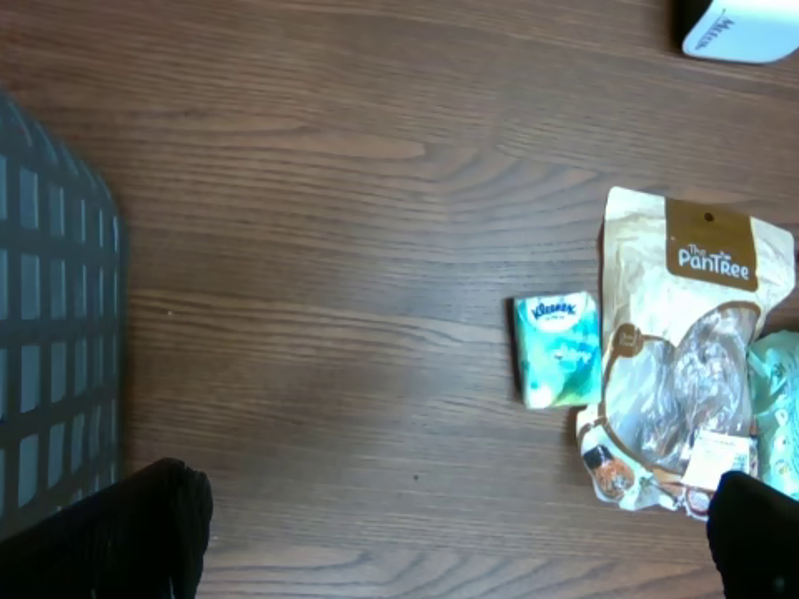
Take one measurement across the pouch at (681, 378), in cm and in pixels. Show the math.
Real size: about 22.1 cm
Endpoints: (664, 506), (706, 204)
Size in the image = sqrt((706 - 664)^2 + (506 - 204)^2) = 305 px
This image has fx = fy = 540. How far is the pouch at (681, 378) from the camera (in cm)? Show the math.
Depth = focal length * real size / size in the image = 540 * 22.1 / 305 = 39.1 cm
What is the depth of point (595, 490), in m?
0.374
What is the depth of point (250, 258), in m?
0.363
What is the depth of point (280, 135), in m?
0.367
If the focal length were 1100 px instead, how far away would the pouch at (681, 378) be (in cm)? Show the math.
Depth = focal length * real size / size in the image = 1100 * 22.1 / 305 = 79.7 cm
